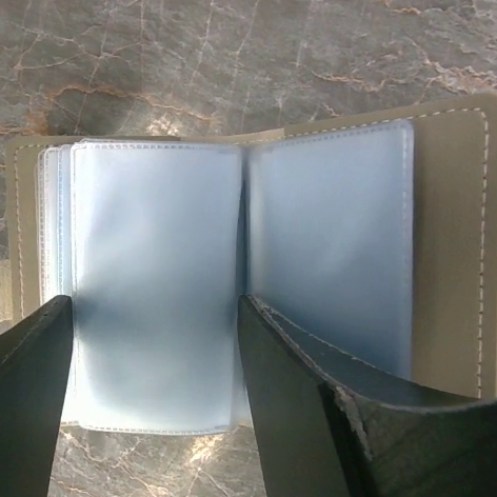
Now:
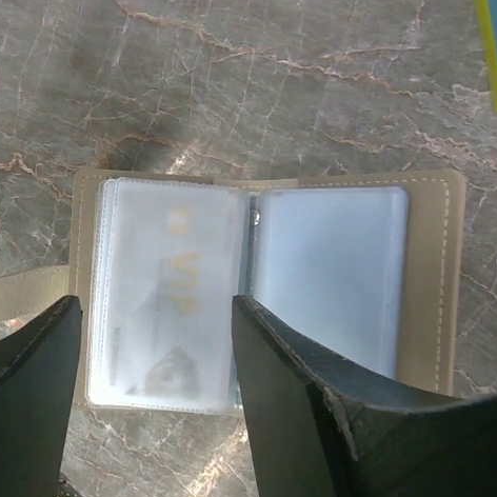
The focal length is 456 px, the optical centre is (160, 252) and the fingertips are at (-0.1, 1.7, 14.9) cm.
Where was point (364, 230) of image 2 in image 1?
[370, 185]
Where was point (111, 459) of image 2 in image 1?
[73, 472]
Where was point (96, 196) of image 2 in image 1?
[34, 170]
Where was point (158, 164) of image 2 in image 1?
[107, 121]
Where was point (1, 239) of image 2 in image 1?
out of view
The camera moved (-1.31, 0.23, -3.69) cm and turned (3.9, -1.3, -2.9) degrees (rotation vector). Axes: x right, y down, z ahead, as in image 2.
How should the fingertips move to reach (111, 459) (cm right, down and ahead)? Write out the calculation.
Same point in image 1: (73, 472)
Lens distortion: small
Without the rotation = (73, 472) rotated by (-3.9, 1.3, 2.9) degrees = (69, 506)
Parallax in y = 506 - 459 = 47 px
Pixels from centre = 506 - 252 = 254 px
Depth = (focal length · move down - pixels from centre · move ahead) / parallax = (456 · 0.23 - 254 · (-3.69)) / 47 = (104.88 - (-937.26)) / 47 = 1042.14 / 47 = 22.2 cm
Right of the camera = (x - centre x) · depth / focal length = (111 - 160) · 22.2 / 456 = -2.4 cm
Down from the camera = (y - centre y) · depth / focal length = (459 - 252) · 22.2 / 456 = 10.1 cm
Offset = (right, down, depth) - fingertips = (-2.4, 10.1, 22.2) - (-0.1, 1.7, 14.9) = (-2.3, 8.4, 7.3) cm
Is that point where the fingertips would close? no
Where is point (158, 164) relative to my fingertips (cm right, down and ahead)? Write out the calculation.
Same point in image 1: (107, 121)
Lens distortion: small
Without the rotation = (107, 121) rotated by (-3.9, 1.3, 2.9) degrees = (124, 152)
Parallax in x = 124 - 158 = -34 px
Pixels from centre = 124 - 160 = -36 px
Depth = (focal length · move right - pixels from centre · move ahead) / parallax = (456 · (-1.31) - (-36) · (-3.69)) / (-34) = (-597.36 - 132.84) / (-34) = -730.2 / (-34) = 21.5 cm
Right of the camera = (x - centre x) · depth / focal length = (158 - 160) · 21.5 / 456 = -0.1 cm
Down from the camera = (y - centre y) · depth / focal length = (164 - 252) · 21.5 / 456 = -4.1 cm
Offset = (right, down, depth) - fingertips = (-0.1, -4.1, 21.5) - (-0.1, 1.7, 14.9) = (0.0, -5.8, 6.6) cm
Is that point where the fingertips would close? no
